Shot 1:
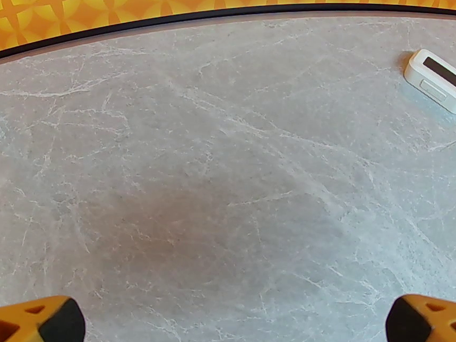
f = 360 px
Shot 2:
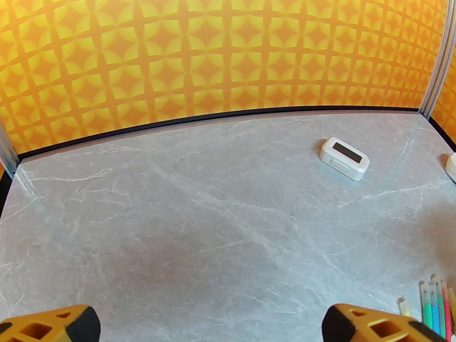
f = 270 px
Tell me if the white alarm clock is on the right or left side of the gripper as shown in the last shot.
right
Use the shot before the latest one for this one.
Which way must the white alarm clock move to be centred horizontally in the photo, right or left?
left
